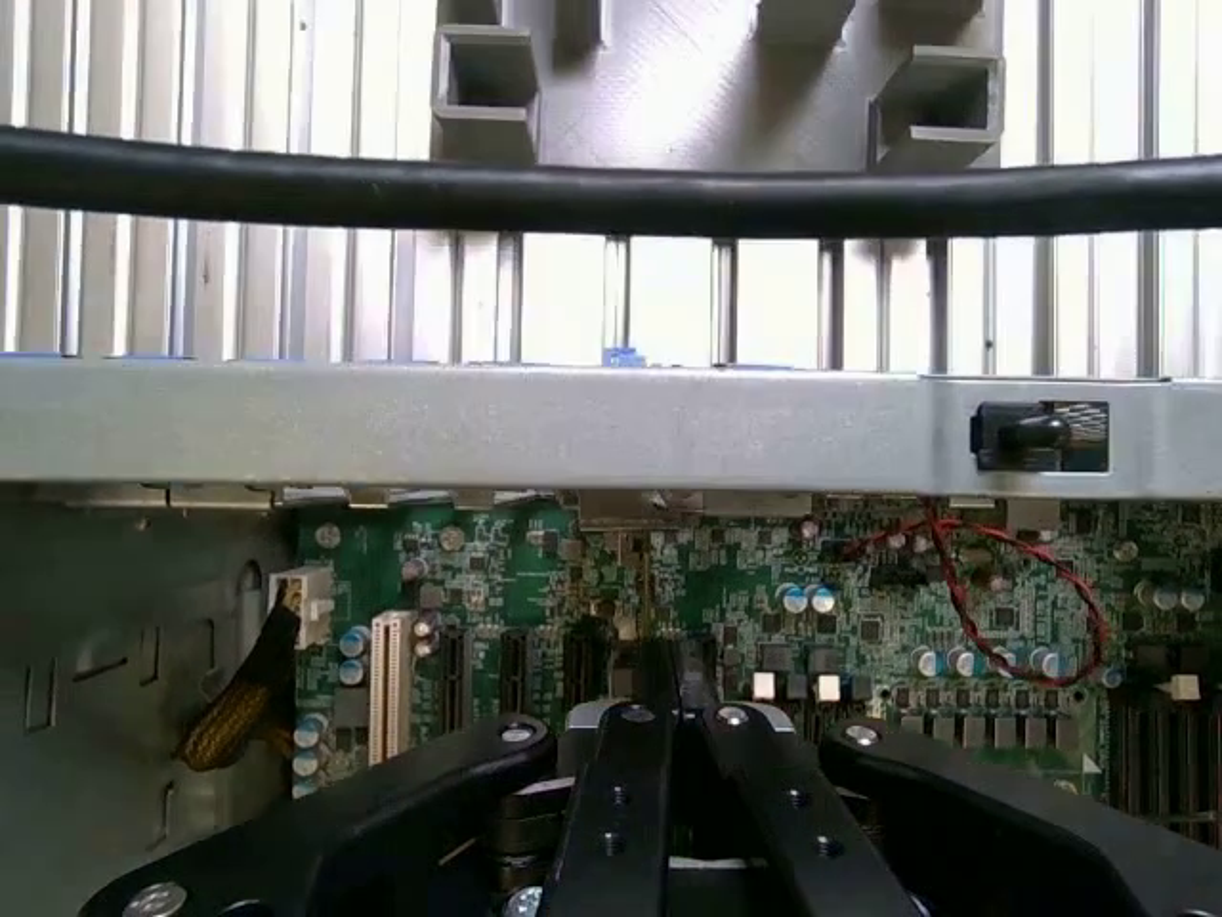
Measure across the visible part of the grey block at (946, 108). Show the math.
Actual size: about 4.6 cm
Opposite edges: (869, 108), (1001, 108)
Size in the image = 1001 - 869 = 132 px
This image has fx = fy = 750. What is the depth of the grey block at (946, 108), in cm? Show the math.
Depth = focal length * actual size / size in the image = 750 * 4.6 / 132 = 26.1 cm
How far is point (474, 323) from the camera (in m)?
0.272
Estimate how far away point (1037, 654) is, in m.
0.250
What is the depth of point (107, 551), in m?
0.166
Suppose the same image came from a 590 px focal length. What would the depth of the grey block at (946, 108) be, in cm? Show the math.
Depth = focal length * actual size / size in the image = 590 * 4.6 / 132 = 20.6 cm
